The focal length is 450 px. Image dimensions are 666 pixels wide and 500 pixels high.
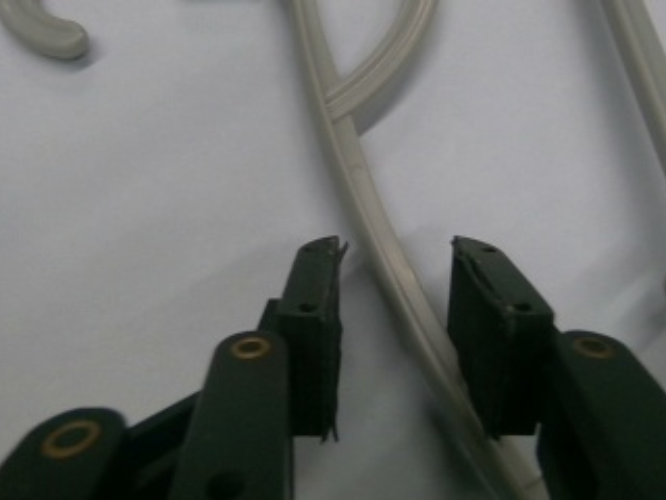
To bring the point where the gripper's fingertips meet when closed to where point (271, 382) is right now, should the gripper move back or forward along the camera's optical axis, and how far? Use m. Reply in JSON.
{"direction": "back", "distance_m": 0.053}

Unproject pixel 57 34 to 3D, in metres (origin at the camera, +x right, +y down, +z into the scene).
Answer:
(-0.080, -0.063, 0.134)

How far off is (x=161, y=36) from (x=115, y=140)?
3.7cm

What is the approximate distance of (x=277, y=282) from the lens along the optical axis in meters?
0.11

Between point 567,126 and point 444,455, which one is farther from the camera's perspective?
point 567,126

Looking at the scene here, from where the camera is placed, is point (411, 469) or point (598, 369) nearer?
point (598, 369)

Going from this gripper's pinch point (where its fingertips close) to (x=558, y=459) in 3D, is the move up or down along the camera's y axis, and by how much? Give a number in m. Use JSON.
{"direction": "down", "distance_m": 0.022}

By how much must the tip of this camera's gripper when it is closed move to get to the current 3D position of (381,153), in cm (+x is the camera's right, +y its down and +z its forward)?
(-0.1, -3.4, 1.0)

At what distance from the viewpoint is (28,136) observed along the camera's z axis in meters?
0.12

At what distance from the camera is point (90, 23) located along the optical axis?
0.14m

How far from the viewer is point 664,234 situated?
0.379 ft

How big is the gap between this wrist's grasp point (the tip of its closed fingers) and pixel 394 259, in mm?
19

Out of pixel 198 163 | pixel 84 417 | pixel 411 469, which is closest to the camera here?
pixel 84 417

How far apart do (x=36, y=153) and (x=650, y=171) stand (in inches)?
6.61

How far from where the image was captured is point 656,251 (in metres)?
0.11

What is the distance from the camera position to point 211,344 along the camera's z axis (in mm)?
108

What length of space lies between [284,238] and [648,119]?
0.330 ft

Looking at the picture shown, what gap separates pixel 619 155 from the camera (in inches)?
4.84

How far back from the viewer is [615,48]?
0.13m

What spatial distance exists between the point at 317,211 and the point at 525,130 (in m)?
0.06

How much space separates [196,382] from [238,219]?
1.60 inches

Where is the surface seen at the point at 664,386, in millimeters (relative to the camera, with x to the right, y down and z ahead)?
(70, 29, 92)

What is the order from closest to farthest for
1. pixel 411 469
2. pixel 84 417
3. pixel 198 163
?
pixel 84 417
pixel 411 469
pixel 198 163

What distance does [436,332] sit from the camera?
0.295ft

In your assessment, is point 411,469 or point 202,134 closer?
point 411,469

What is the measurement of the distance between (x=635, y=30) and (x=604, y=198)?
0.151ft

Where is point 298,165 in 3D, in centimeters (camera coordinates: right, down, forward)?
(-0.9, -2.3, 12.2)
